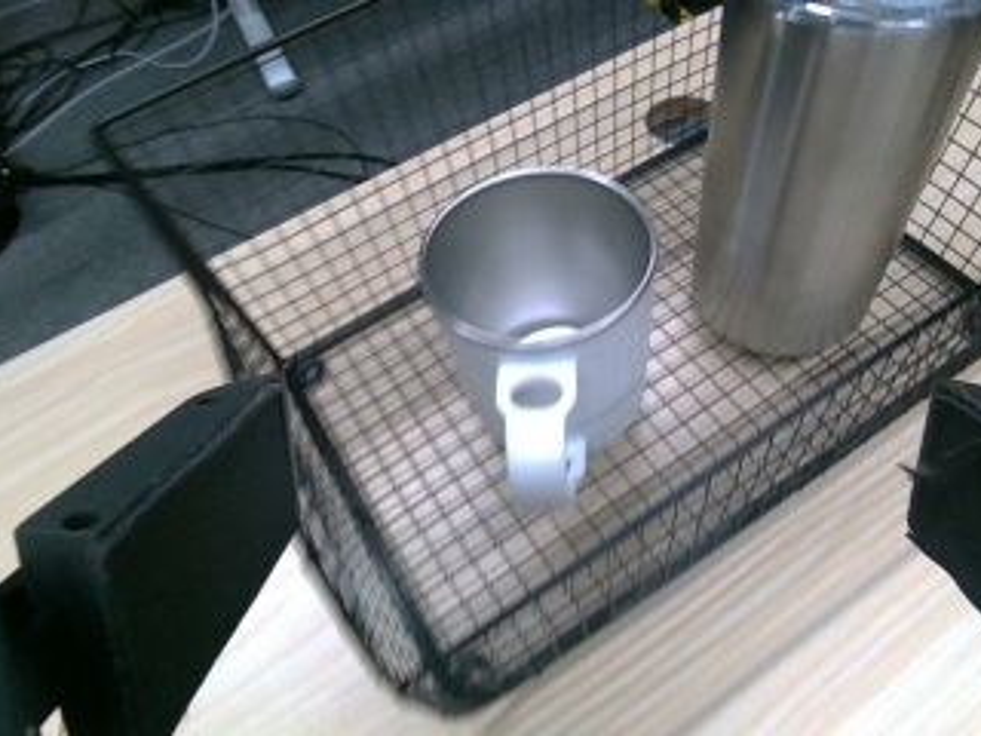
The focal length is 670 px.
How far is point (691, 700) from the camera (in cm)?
25.8
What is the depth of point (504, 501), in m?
0.31
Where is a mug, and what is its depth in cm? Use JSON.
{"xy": [541, 243], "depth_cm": 29.1}
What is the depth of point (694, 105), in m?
0.45
